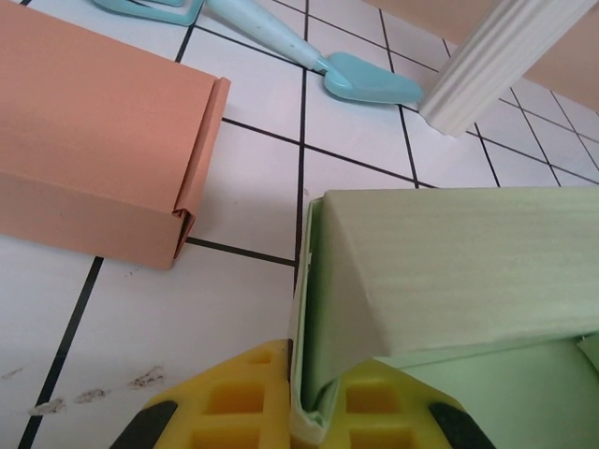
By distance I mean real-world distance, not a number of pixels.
Question: What is the distance between the spot at (51, 144) and the spot at (564, 26), measured point to point?
Answer: They're about 13.5 in apart.

Question: Can you tell how far the spot at (575, 433) is from the camera?
Answer: Estimated at 5.7 in.

Question: Depth estimate for the spot at (185, 172), please.
Answer: About 6.6 in.

